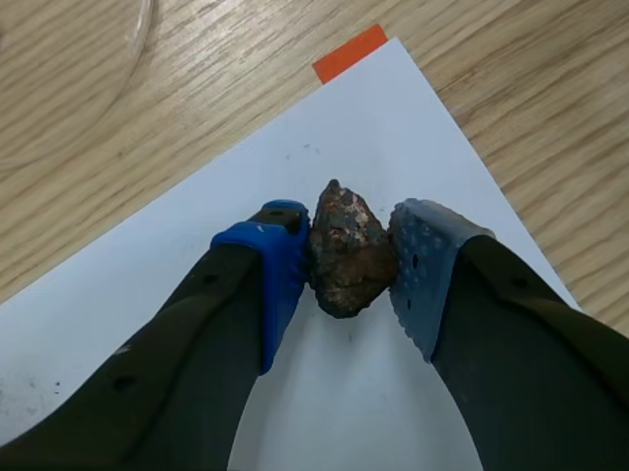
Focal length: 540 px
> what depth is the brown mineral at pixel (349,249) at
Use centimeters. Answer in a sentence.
The brown mineral at pixel (349,249) lies at roughly 13.0 cm from the camera.
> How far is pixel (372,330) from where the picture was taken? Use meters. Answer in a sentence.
In this image, the depth of pixel (372,330) is roughly 0.128 m.
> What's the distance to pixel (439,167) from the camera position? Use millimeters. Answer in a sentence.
In this image, the depth of pixel (439,167) is roughly 129 mm.
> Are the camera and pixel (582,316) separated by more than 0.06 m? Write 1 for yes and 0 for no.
1
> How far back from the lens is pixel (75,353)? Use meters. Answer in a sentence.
Relative to the camera, pixel (75,353) sits at a depth of 0.126 m.
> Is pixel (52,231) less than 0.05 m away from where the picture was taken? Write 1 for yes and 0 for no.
0
